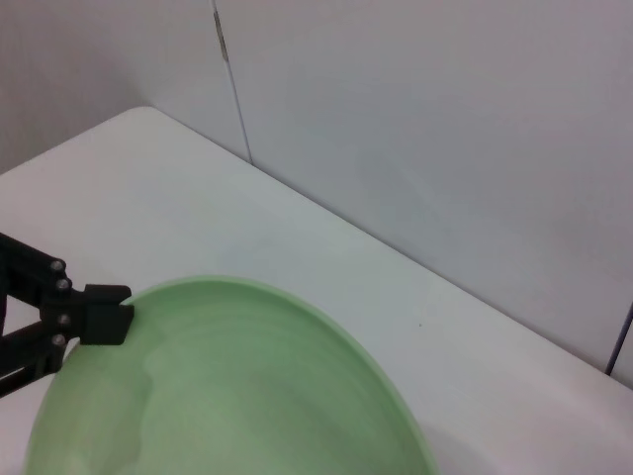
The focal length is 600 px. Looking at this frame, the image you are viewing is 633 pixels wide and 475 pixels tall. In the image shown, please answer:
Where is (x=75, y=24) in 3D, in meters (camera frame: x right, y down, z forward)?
(-0.312, -0.271, 0.763)

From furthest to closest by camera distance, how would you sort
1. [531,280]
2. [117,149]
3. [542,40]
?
1. [117,149]
2. [531,280]
3. [542,40]

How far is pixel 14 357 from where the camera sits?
17.4 centimetres

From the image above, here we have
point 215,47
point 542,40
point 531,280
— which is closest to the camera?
point 542,40

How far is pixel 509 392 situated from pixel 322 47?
0.286 metres

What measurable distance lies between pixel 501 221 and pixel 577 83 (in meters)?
0.122

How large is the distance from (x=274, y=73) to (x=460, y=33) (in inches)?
7.98

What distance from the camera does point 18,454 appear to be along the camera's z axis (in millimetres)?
428

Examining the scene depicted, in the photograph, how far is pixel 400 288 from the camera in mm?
504

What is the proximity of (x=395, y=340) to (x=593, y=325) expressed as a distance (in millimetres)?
141

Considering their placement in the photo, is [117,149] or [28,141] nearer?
[117,149]

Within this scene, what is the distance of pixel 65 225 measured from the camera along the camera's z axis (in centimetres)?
60.5

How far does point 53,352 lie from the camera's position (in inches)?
7.15

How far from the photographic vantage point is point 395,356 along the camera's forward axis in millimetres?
454

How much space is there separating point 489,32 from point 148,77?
469 mm

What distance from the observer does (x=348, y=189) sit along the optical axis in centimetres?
53.8

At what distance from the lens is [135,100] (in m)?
0.768

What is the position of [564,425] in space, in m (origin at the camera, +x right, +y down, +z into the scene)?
(0.161, 0.125, 0.405)

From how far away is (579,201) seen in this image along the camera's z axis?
367 mm

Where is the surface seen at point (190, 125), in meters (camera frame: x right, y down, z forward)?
(-0.154, -0.132, 0.698)

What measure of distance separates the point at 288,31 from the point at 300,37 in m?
0.013

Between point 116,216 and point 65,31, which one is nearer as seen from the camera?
point 116,216

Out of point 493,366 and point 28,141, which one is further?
point 28,141
